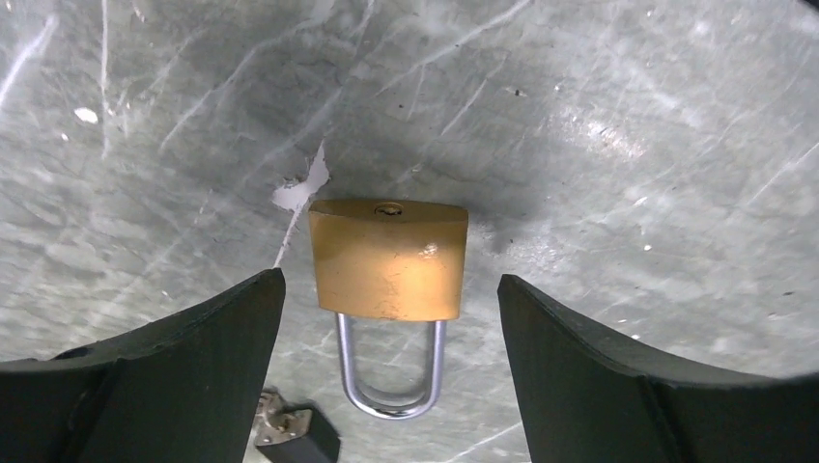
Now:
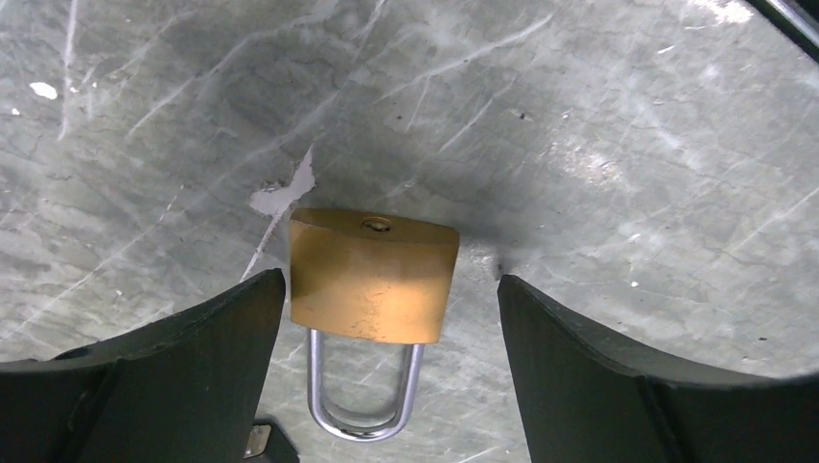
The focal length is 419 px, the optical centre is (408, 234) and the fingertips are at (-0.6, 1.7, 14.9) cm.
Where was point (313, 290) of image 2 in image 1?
[335, 276]
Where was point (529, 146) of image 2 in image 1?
[527, 120]
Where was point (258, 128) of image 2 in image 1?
[273, 130]
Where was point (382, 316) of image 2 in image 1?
[402, 296]
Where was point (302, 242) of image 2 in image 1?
[320, 231]
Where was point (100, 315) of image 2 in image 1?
[151, 316]
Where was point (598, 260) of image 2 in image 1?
[608, 227]
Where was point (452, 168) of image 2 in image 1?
[455, 149]
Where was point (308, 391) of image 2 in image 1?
[342, 374]
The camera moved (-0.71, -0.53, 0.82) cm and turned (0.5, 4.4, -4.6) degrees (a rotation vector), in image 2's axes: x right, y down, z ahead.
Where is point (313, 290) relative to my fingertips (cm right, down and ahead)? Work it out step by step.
In image 1: (335, 276)
Lens distortion: small
Corrected for the turn = (335, 276) rotated by (-0.5, -4.4, 4.6) degrees = (298, 273)
Disparity in y = 273 - 290 = -17 px
Pixels from centre = 273 - 234 = 39 px
Depth = (focal length * move down - pixels from centre * move ahead) / disparity = (419 * (-0.53) - 39 * 0.82) / (-17) = (-222.07 - 31.98) / (-17) = -254.05 / (-17) = 14.9 cm
Right of the camera = (x - centre x) * depth / focal length = (313 - 408) * 14.9 / 419 = -3.4 cm
Down from the camera = (y - centre y) * depth / focal length = (290 - 234) * 14.9 / 419 = 2.0 cm
Offset = (right, down, depth) - fingertips = (-3.4, 2.0, 14.9) - (-0.6, 1.7, 14.9) = (-2.8, 0.3, 0.0) cm
If I closed now, would that point be between the fingertips? maybe
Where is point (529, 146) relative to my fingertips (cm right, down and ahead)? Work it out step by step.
In image 1: (527, 120)
Lens distortion: small
Corrected for the turn = (527, 120) rotated by (-0.5, -4.4, 4.6) degrees = (501, 134)
Disparity in x = 501 - 529 = -28 px
Pixels from centre = 501 - 408 = 93 px
Depth = (focal length * move right - pixels from centre * move ahead) / disparity = (419 * (-0.71) - 93 * 0.82) / (-28) = (-297.49 - 76.26) / (-28) = -373.75 / (-28) = 13.3 cm
Right of the camera = (x - centre x) * depth / focal length = (529 - 408) * 13.3 / 419 = 3.8 cm
Down from the camera = (y - centre y) * depth / focal length = (146 - 234) * 13.3 / 419 = -2.8 cm
Offset = (right, down, depth) - fingertips = (3.8, -2.8, 13.3) - (-0.6, 1.7, 14.9) = (4.4, -4.5, -1.6) cm
If I closed now, would that point be between the fingertips? no
